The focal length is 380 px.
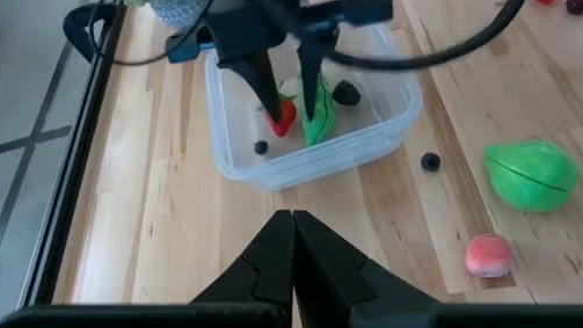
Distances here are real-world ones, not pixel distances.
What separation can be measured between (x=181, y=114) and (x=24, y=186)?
1923 millimetres

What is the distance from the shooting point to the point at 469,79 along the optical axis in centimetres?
35.2

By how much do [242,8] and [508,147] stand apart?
0.214m

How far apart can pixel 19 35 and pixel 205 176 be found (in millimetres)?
3383

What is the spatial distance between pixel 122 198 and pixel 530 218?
37.1cm

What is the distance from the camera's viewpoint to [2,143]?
2.135 m

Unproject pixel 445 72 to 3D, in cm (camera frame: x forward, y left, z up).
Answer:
(36.4, -14.4, 8.6)

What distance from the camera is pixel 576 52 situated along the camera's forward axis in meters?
0.337

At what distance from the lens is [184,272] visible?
0.328 meters

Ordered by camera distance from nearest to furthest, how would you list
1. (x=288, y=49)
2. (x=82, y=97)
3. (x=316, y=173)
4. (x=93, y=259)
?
1. (x=316, y=173)
2. (x=93, y=259)
3. (x=288, y=49)
4. (x=82, y=97)

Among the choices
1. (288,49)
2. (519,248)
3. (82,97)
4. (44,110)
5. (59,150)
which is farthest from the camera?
(44,110)

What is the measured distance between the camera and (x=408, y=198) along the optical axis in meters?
0.310

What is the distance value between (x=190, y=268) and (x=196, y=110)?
0.187 meters

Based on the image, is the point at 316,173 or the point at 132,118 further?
the point at 132,118

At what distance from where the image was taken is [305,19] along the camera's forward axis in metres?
0.283

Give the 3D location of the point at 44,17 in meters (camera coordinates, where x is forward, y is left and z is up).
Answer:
(2.854, 1.985, 1.176)

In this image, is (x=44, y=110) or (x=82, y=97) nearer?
(x=82, y=97)

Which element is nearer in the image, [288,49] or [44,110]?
[288,49]

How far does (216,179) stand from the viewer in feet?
1.224

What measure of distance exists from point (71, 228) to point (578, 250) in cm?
44.9

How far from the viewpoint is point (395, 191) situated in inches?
12.43

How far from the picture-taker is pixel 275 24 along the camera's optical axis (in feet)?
0.917

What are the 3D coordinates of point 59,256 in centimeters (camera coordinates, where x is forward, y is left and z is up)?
(37.1, 24.1, -9.6)
